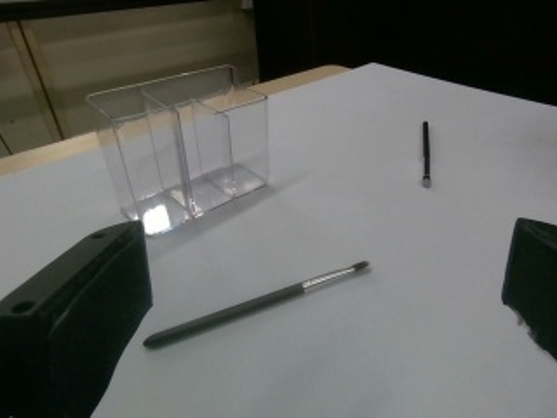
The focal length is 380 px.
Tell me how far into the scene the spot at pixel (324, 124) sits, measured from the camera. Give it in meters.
0.48 m

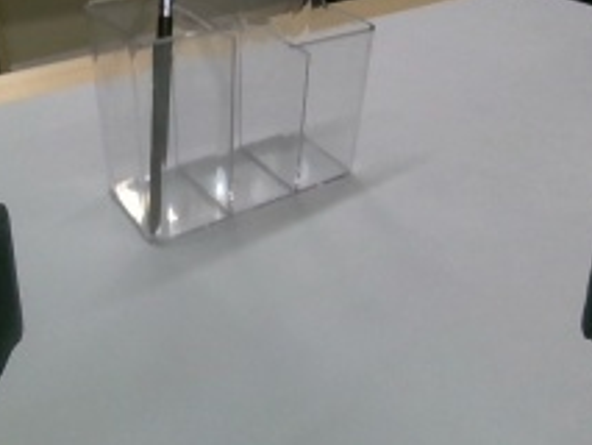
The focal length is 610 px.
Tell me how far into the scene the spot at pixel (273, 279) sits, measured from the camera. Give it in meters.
0.27 m

